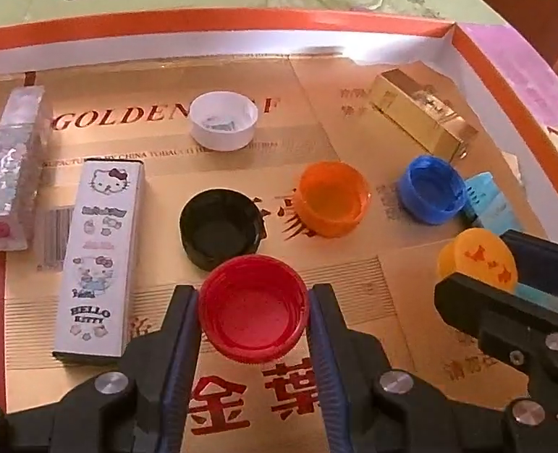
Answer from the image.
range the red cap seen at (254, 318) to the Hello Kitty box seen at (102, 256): 58 millimetres
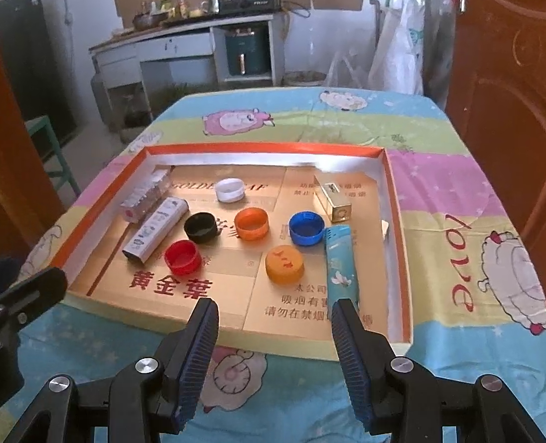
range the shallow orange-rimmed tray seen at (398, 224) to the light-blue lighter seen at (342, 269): 59 millimetres
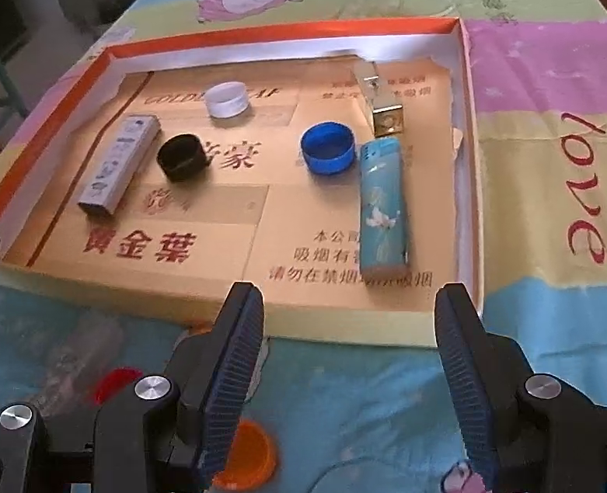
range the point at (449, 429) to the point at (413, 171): 138 millimetres
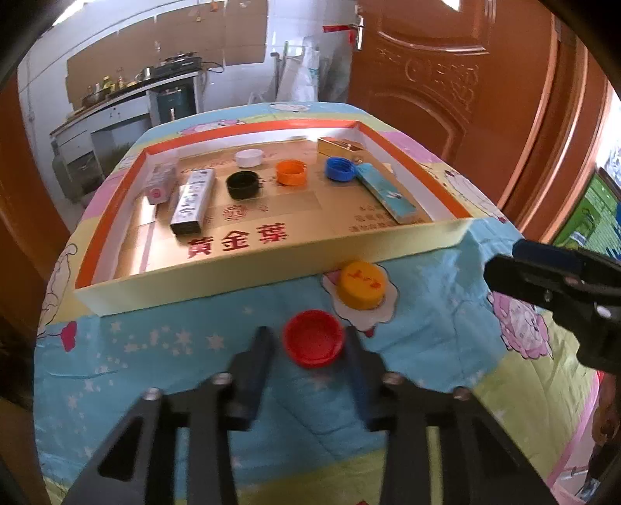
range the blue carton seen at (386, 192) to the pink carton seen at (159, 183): 205 millimetres
